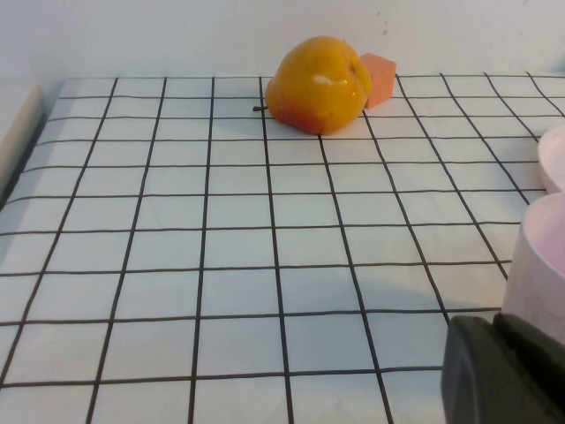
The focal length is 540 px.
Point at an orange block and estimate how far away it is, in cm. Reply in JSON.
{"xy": [381, 68], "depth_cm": 51.6}
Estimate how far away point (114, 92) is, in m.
0.535
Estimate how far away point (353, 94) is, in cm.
45.7
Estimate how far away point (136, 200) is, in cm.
40.3
